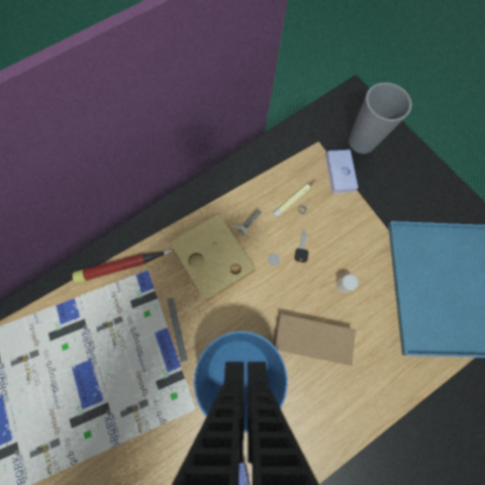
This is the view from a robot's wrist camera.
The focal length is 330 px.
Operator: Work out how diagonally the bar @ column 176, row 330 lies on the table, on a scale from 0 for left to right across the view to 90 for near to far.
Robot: Approximately 74°
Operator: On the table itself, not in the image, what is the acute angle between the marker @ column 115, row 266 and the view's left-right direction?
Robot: Approximately 17°
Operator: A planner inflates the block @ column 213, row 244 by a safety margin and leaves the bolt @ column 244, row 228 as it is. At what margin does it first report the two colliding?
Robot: Approximately 13 mm
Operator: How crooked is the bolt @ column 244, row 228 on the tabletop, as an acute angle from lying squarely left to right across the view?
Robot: Approximately 50°
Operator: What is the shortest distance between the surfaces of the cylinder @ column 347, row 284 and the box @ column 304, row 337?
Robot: Approximately 53 mm
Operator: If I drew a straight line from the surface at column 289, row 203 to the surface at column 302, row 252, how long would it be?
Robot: Approximately 82 mm
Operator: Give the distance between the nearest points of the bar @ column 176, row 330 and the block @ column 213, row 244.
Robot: Approximately 38 mm
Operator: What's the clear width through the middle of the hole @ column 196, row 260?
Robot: Approximately 24 mm
